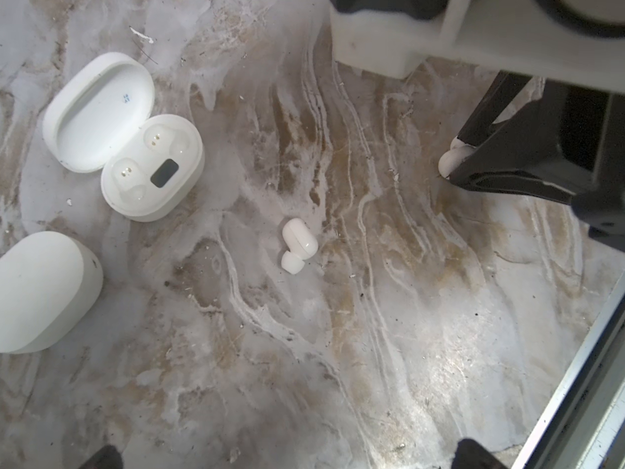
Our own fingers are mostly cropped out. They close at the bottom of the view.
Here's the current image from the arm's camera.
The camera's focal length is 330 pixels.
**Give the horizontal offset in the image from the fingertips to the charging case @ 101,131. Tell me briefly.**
From here, 9.2 cm to the left.

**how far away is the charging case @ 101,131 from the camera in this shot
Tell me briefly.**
17.1 cm from the camera.

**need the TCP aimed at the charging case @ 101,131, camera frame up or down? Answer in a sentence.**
Nudge it up.

